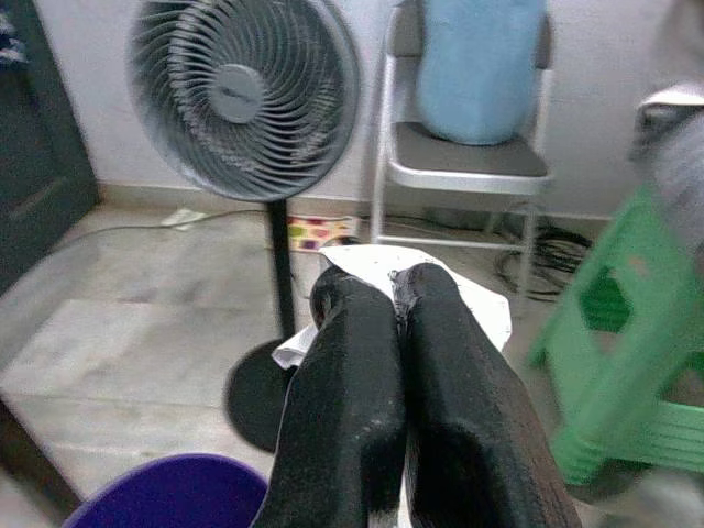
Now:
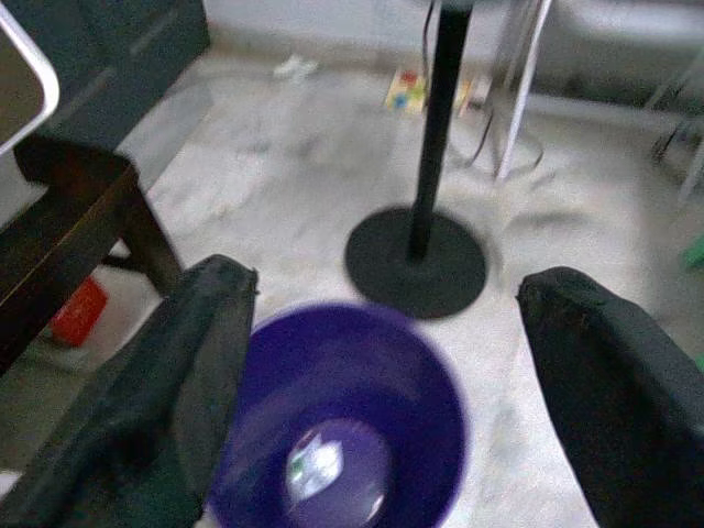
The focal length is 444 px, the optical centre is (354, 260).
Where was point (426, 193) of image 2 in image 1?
[288, 331]
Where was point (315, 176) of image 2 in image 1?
[198, 319]
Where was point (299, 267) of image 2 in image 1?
[179, 414]
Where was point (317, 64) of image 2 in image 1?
[204, 213]
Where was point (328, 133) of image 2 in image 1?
[212, 277]
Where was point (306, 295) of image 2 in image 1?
[184, 442]
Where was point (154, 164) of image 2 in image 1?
[30, 323]
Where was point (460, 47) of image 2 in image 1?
[288, 217]
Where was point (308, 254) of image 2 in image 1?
[188, 399]
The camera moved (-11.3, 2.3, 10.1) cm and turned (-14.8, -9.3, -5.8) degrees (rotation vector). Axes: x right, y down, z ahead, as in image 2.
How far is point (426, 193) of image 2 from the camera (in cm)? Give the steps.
In image 1: (288, 331)
Lens distortion: small
With the camera's turn undone = (288, 331) rotated by (14.8, 9.3, 5.8) degrees = (360, 212)
Parallax in x = 360 - 426 = -66 px
Pixels from centre = 360 - 354 = 6 px
Depth = (focal length · move right - pixels from centre · move ahead) / parallax = (444 · (-11.3) - 6 · 10.1) / (-66) = (-5017.2 - 60.6) / (-66) = -5077.8 / (-66) = 76.9 cm
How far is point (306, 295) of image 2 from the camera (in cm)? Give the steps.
In image 1: (184, 442)
Lens distortion: small
With the camera's turn undone = (184, 442) rotated by (14.8, 9.3, 5.8) degrees = (260, 301)
Parallax in x = 260 - 306 = -46 px
Pixels from centre = 260 - 354 = -94 px
Depth = (focal length · move right - pixels from centre · move ahead) / parallax = (444 · (-11.3) - (-94) · 10.1) / (-46) = (-5017.2 - (-949.4)) / (-46) = -4067.8 / (-46) = 88.4 cm
